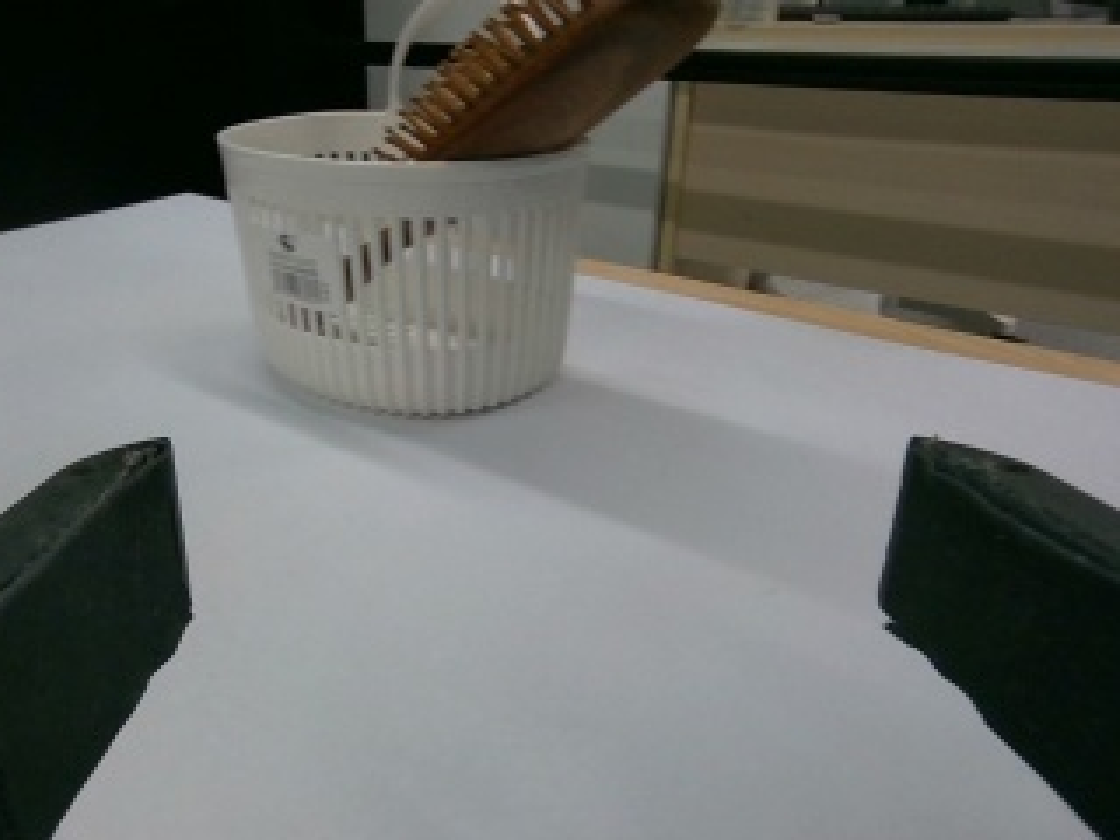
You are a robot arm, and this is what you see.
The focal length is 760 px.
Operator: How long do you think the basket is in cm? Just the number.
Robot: 13.4
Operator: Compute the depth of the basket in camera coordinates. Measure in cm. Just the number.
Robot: 27.4
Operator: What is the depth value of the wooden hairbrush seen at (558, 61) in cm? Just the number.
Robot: 22.5
